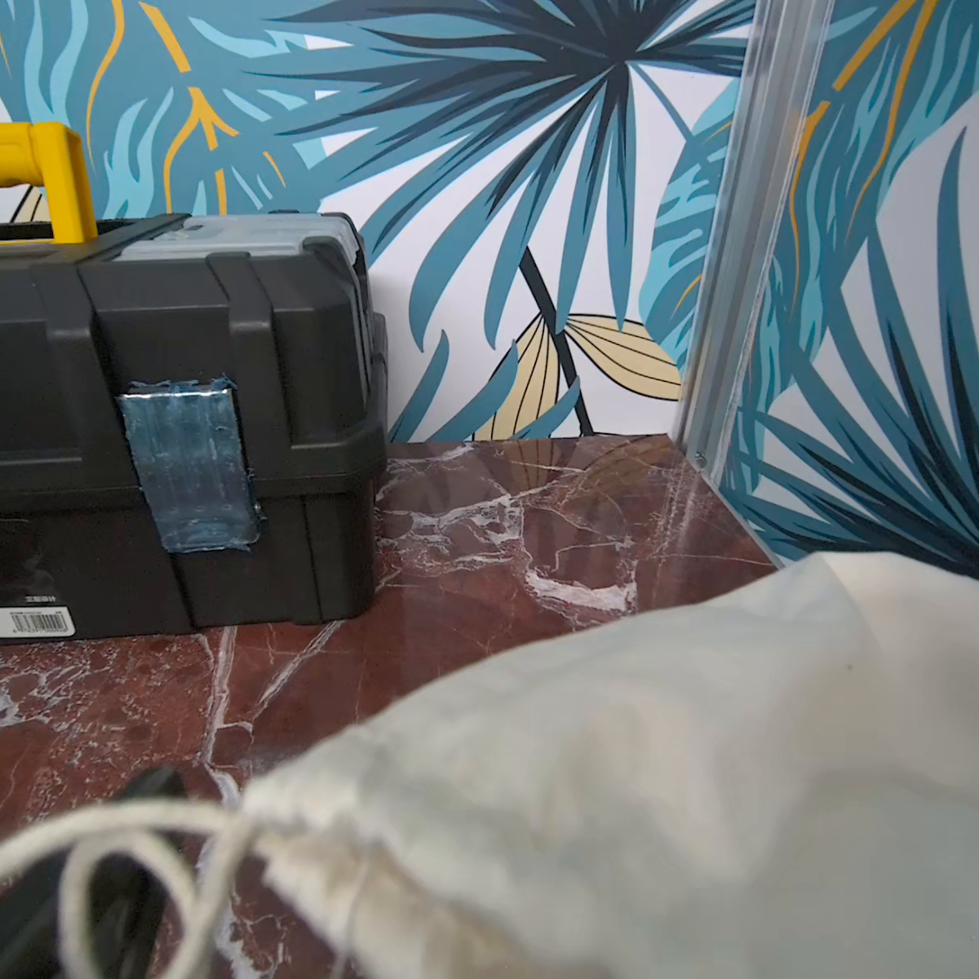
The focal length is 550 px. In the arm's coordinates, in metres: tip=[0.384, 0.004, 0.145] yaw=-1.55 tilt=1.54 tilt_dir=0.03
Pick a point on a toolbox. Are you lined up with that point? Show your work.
Toolbox: pixel (9, 433)
Spot straight below the gripper: below the image
Error right in the image ≈ -0.190 m
Error up in the image ≈ 0.157 m
Image right, in the arm's axes = (cos(yaw), sin(yaw)) = (cos(-1.55), sin(-1.55)) = (0.021, -1.000)
Image up, in the arm's axes = (-sin(yaw), cos(yaw)) = (1.000, 0.021)
Move = error right × image right + error up × image up = -0.190 × (0.021, -1.000) + 0.157 × (1.000, 0.021) = (0.153, 0.193) m
Target = tip + move = (0.384, 0.004) + (0.153, 0.193) = (0.537, 0.197) m
Length of the move = √(0.153² + 0.193²) = 0.246 m
Lined up (within 0.02 m)? 0.246 ≥ 0.02, so no
